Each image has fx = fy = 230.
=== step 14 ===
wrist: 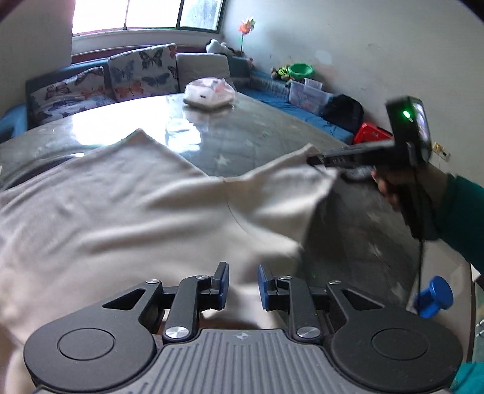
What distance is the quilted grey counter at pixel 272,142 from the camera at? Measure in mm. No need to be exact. 399 mm
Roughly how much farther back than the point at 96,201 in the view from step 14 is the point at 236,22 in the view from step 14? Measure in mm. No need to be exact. 1988 mm
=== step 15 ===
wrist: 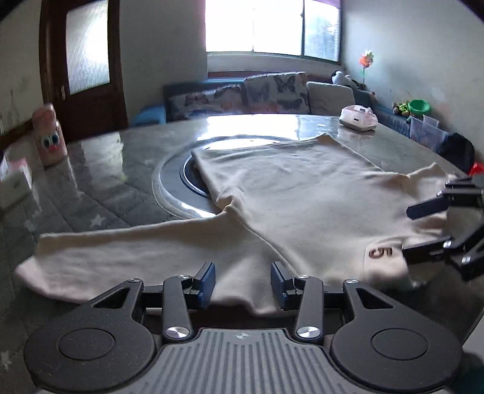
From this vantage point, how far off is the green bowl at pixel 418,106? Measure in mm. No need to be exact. 1588 mm
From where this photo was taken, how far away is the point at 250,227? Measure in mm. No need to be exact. 204 mm
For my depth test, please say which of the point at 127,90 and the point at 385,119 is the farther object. the point at 385,119
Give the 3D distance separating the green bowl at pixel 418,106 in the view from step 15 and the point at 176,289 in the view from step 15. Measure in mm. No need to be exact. 2629 mm
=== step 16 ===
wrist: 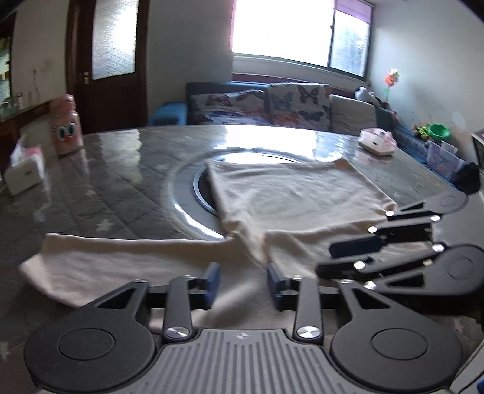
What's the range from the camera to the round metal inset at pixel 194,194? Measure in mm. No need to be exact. 314 mm
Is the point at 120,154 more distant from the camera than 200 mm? yes
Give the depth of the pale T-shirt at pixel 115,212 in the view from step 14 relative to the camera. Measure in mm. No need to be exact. 203 mm
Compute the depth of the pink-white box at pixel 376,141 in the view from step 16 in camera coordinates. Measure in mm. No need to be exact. 538 mm
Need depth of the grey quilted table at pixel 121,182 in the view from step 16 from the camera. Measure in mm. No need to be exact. 324 mm
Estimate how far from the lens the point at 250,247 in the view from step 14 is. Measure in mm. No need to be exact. 193 mm
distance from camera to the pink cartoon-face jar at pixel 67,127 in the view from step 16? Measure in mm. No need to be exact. 390 mm
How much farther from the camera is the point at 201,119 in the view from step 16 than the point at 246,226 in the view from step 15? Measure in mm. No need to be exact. 1390 mm
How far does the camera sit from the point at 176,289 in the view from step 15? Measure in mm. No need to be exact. 90 mm
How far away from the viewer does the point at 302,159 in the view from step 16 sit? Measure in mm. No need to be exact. 446 mm
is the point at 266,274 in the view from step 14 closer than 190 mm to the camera yes
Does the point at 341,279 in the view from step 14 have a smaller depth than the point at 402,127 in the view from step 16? yes
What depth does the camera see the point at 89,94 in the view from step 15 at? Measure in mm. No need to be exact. 1589 mm
